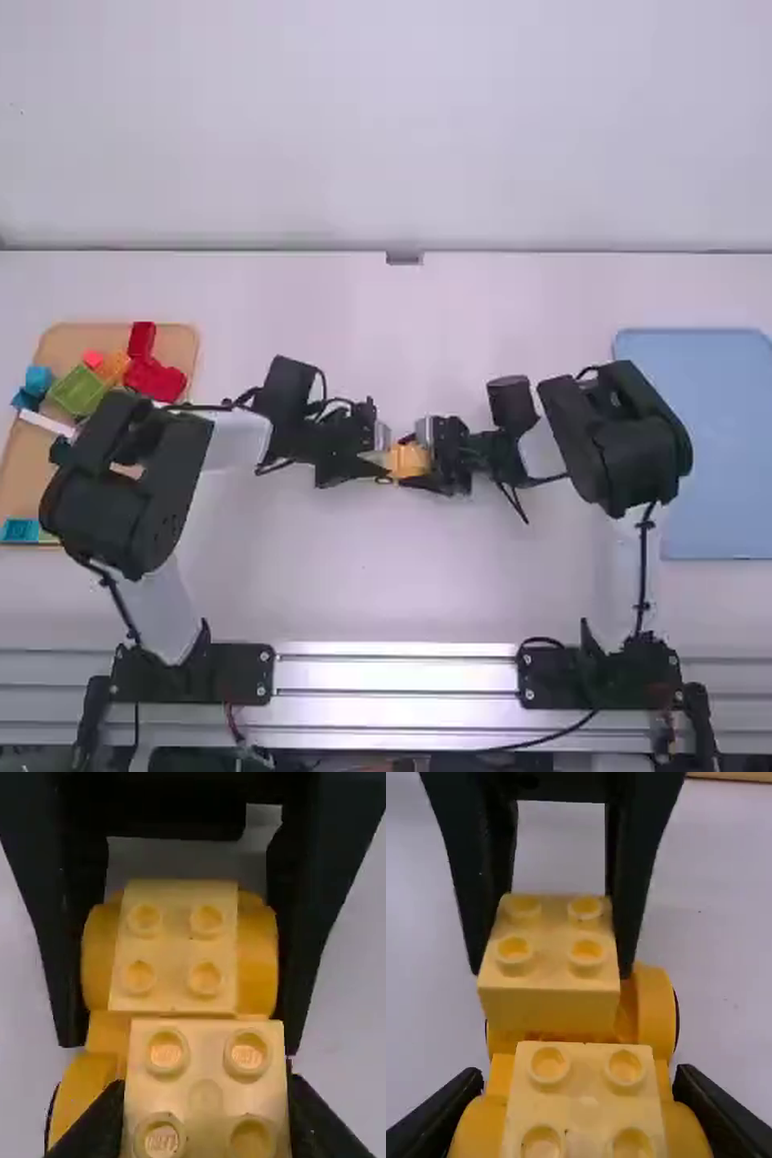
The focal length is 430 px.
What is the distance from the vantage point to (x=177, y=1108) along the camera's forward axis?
85 millimetres

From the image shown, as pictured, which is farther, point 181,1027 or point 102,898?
point 102,898

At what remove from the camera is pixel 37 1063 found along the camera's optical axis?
142mm

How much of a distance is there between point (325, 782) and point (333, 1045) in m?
0.082

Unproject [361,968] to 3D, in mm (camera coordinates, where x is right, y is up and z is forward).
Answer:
(59, -1, 151)

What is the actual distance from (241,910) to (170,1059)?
0.047 meters

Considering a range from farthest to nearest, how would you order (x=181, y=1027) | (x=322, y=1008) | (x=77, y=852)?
(x=322, y=1008)
(x=77, y=852)
(x=181, y=1027)

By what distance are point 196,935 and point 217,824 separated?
2.12 inches

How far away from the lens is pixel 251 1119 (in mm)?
83

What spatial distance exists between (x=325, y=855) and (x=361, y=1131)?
0.083m

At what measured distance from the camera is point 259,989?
0.113 metres

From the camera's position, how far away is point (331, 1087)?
0.135 meters

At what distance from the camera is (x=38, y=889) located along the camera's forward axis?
0.353 feet

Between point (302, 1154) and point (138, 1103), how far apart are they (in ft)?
0.104

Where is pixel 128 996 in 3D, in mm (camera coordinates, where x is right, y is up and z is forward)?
(-16, -8, 106)

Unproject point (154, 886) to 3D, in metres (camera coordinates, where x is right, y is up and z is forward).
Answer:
(-0.010, 0.022, 0.118)

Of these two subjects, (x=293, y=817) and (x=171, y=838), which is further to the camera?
(x=171, y=838)

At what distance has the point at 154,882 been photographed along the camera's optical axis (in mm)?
119

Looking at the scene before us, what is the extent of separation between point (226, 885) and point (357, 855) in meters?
0.035

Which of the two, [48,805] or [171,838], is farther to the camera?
[171,838]

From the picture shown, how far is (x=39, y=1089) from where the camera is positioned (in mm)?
138

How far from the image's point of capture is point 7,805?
0.101 metres

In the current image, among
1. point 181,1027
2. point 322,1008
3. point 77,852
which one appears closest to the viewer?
point 181,1027
